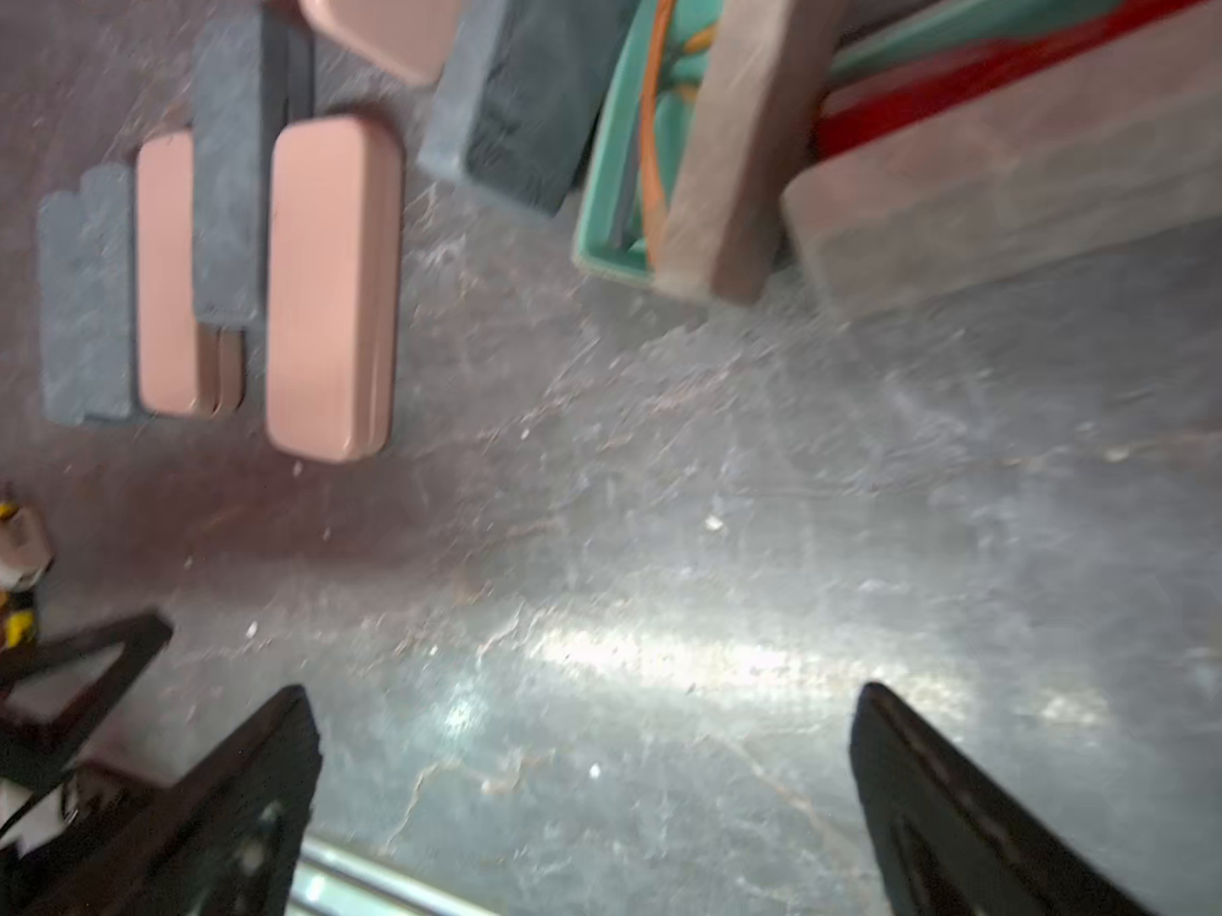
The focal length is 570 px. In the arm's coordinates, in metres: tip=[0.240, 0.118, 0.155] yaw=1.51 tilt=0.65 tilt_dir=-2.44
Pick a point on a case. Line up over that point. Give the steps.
Case: pixel (664, 132)
Spot straight below the gripper: (757, 536)
Gap right in the image: about -0.031 m
Gap up in the image: about 0.146 m
Image right, in the arm's axes = (cos(yaw), sin(yaw)) = (cos(1.51), sin(1.51)) = (0.061, 0.998)
Image up, in the arm's axes = (-sin(yaw), cos(yaw)) = (-0.998, 0.061)
Move = gap right * image right + gap up * image up = -0.031 * (0.061, 0.998) + 0.146 * (-0.998, 0.061) = (-0.148, -0.022) m
New position = tip + move = (0.240, 0.118) + (-0.148, -0.022) = (0.092, 0.096) m
Distance to move = sqrt((-0.148)^2 + (-0.022)^2) = 0.150 m
Lined up before the move (within 0.02 m)? 0.150 >= 0.02, so no
